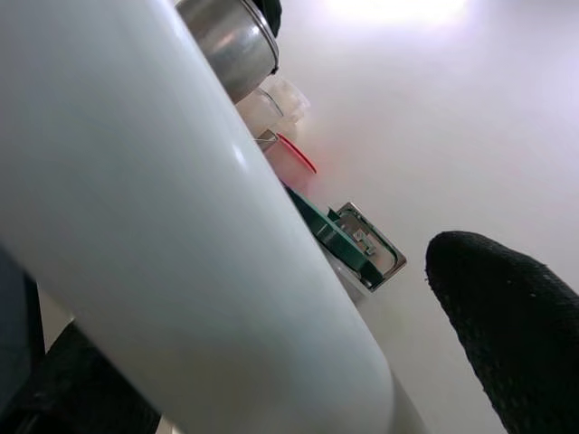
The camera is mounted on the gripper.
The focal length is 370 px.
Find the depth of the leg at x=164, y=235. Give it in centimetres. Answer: 6.3
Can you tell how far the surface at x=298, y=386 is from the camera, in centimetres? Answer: 6.7
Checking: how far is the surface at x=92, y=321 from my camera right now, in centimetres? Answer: 6.4
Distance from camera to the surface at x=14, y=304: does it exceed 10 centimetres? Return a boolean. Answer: True
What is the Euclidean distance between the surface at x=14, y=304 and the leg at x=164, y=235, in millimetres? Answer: 397
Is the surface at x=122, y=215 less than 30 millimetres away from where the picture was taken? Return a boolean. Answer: False
